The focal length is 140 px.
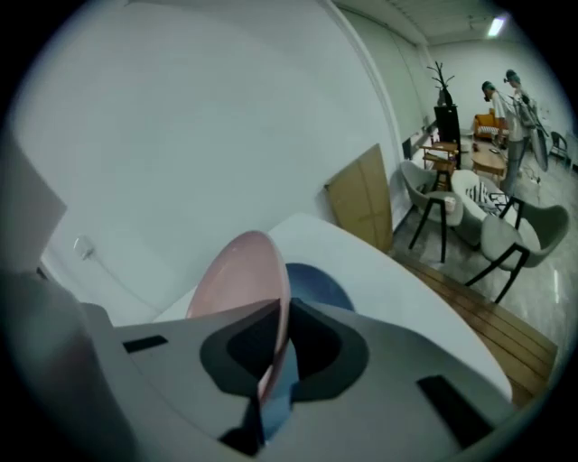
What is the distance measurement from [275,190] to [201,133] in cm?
37.0

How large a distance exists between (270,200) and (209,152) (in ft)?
1.00

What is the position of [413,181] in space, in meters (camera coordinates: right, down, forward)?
(1.076, -0.432, 0.911)

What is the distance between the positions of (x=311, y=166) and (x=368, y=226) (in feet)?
2.01

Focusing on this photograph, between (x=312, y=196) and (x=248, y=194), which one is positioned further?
(x=312, y=196)

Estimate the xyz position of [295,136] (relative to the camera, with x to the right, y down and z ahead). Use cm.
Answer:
(2.5, -41.7, 52.9)

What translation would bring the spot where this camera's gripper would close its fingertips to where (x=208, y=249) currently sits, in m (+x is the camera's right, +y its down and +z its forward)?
(-0.338, 0.025, 0.414)

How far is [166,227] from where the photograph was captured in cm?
42.0

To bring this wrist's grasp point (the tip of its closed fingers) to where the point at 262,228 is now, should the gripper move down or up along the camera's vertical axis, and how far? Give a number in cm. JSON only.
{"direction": "up", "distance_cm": 6.3}

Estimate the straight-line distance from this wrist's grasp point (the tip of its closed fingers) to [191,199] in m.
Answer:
0.52

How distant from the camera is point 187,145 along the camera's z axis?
36.9 centimetres

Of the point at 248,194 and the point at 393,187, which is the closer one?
the point at 248,194

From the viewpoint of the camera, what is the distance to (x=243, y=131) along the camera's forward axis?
438 millimetres

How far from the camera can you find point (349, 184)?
0.70m

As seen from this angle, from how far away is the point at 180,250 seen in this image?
18.40 inches

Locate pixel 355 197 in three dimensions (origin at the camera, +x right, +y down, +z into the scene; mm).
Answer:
(387, -202, 750)

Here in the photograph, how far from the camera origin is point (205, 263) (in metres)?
0.53

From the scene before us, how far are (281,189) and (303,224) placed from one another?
265 mm

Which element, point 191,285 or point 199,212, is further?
point 191,285

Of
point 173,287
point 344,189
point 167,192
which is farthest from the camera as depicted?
point 344,189

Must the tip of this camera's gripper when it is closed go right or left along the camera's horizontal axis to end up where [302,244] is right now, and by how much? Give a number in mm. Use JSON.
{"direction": "right", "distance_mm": 38}

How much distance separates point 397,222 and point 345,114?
1.20m

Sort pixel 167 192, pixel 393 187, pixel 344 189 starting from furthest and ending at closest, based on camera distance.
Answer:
pixel 393 187 → pixel 344 189 → pixel 167 192

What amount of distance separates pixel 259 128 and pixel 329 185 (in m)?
0.40

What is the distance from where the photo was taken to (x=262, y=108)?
17.02 inches

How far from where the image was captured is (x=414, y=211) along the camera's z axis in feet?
4.61

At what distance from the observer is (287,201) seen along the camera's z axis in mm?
613
